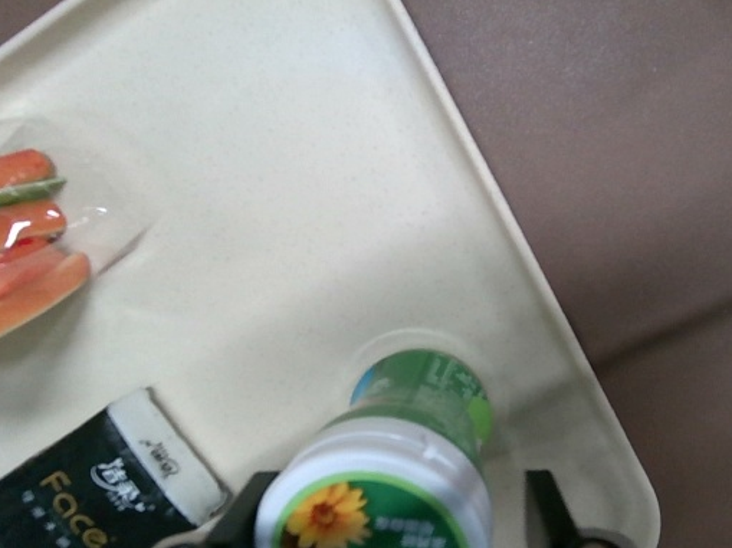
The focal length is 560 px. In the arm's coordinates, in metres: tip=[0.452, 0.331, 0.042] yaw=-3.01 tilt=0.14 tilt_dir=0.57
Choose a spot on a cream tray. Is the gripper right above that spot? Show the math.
Cream tray: at (265, 167)
Where the gripper would land: (407, 487)
Offset right in the picture ≈ -0.057 m
Offset up in the picture ≈ 0.090 m
Picture right, in the arm's axes = (cos(yaw), sin(yaw)) = (cos(-3.01), sin(-3.01)) = (-0.991, -0.131)
Picture up, in the arm's axes = (-sin(yaw), cos(yaw)) = (0.131, -0.991)
Move = offset right × picture right + offset up × picture up = -0.057 × (-0.991, -0.131) + 0.090 × (0.131, -0.991) = (0.068, -0.082) m
Goal = tip + move = (0.452, 0.331) + (0.068, -0.082) = (0.520, 0.249) m
Distance to move = √(0.068² + (-0.082)²) = 0.107 m
Lined up (within 0.02 m)? 0.107 ≥ 0.02, so no
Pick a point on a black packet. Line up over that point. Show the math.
Black packet: at (98, 491)
Where the gripper would land: (407, 487)
Offset right in the picture ≈ -0.115 m
Offset up in the picture ≈ -0.019 m
Picture right, in the arm's axes = (cos(yaw), sin(yaw)) = (cos(-3.01), sin(-3.01)) = (-0.991, -0.131)
Picture up, in the arm's axes = (-sin(yaw), cos(yaw)) = (0.131, -0.991)
Move = offset right × picture right + offset up × picture up = -0.115 × (-0.991, -0.131) + (-0.019) × (0.131, -0.991) = (0.111, 0.034) m
Goal = tip + move = (0.452, 0.331) + (0.111, 0.034) = (0.563, 0.365) m
Distance to move = √(0.111² + 0.034²) = 0.116 m
Lined up before the move (within 0.02 m)? 0.116 ≥ 0.02, so no
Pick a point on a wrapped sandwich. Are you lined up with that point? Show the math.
Wrapped sandwich: at (19, 246)
Where the gripper would land: (407, 487)
Offset right in the picture ≈ -0.137 m
Offset up in the picture ≈ 0.065 m
Picture right, in the arm's axes = (cos(yaw), sin(yaw)) = (cos(-3.01), sin(-3.01)) = (-0.991, -0.131)
Picture up, in the arm's axes = (-sin(yaw), cos(yaw)) = (0.131, -0.991)
Move = offset right × picture right + offset up × picture up = -0.137 × (-0.991, -0.131) + 0.065 × (0.131, -0.991) = (0.144, -0.046) m
Goal = tip + move = (0.452, 0.331) + (0.144, -0.046) = (0.596, 0.285) m
Distance to move = √(0.144² + (-0.046)²) = 0.151 m
Lined up (within 0.02 m)? 0.151 ≥ 0.02, so no
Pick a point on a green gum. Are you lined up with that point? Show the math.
Green gum: at (386, 504)
Where the gripper would land: (407, 487)
Offset right in the picture ≈ 0.002 m
Offset up in the picture ≈ 0.015 m, after correcting for the viewing angle (in raw pixels, the point is below the landing spot)
Picture right, in the arm's axes = (cos(yaw), sin(yaw)) = (cos(-3.01), sin(-3.01)) = (-0.991, -0.131)
Picture up, in the arm's axes = (-sin(yaw), cos(yaw)) = (0.131, -0.991)
Move = offset right × picture right + offset up × picture up = 0.002 × (-0.991, -0.131) + 0.015 × (0.131, -0.991) = (0.000, -0.015) m
Goal = tip + move = (0.452, 0.331) + (0.000, -0.015) = (0.452, 0.316) m
Distance to move = √(0.000² + (-0.015)²) = 0.015 m
Lined up (within 0.02 m)? 0.015 < 0.02, so yes
